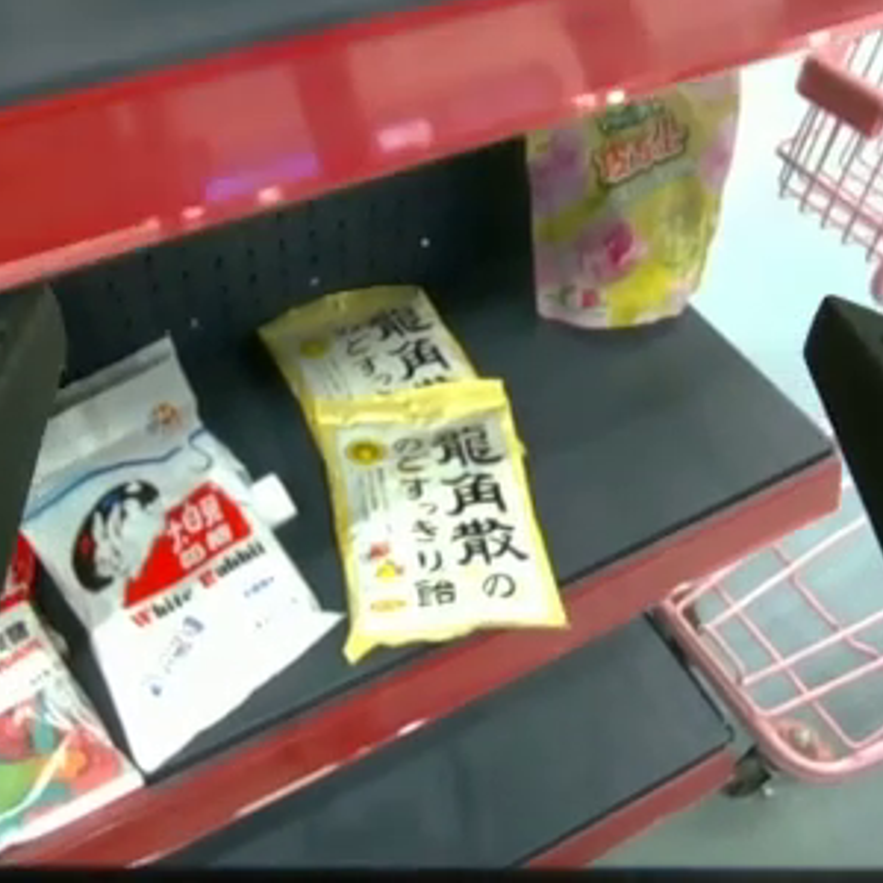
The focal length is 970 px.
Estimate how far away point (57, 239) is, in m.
0.240
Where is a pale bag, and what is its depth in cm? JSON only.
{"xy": [634, 198], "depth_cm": 68.9}
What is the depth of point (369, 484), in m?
0.611
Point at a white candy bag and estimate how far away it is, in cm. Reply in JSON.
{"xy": [151, 557], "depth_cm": 55.4}
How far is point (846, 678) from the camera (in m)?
1.066
